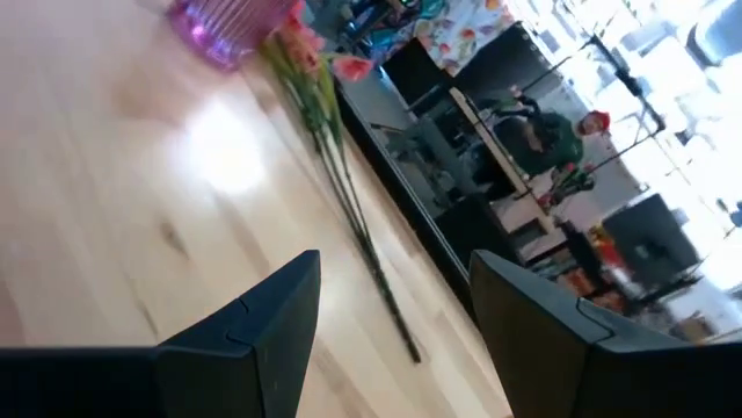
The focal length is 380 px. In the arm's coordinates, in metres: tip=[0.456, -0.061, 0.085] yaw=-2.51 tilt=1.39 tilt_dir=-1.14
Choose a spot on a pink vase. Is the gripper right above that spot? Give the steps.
Pink vase: at (223, 27)
Where the gripper would land: (218, 388)
Gap right in the image ≈ -0.098 m
Gap up in the image ≈ 0.212 m
Image right, in the arm's axes = (cos(yaw), sin(yaw)) = (cos(-2.51), sin(-2.51)) = (-0.807, -0.590)
Image up, in the arm's axes = (-sin(yaw), cos(yaw)) = (0.590, -0.807)
Move = gap right × image right + gap up × image up = -0.098 × (-0.807, -0.590) + 0.212 × (0.590, -0.807) = (0.204, -0.113) m
New position = tip + move = (0.456, -0.061) + (0.204, -0.113) = (0.660, -0.174) m
Length of the move = √(0.204² + (-0.113)²) = 0.233 m
Lined up (within 0.02 m)? 0.233 ≥ 0.02, so no
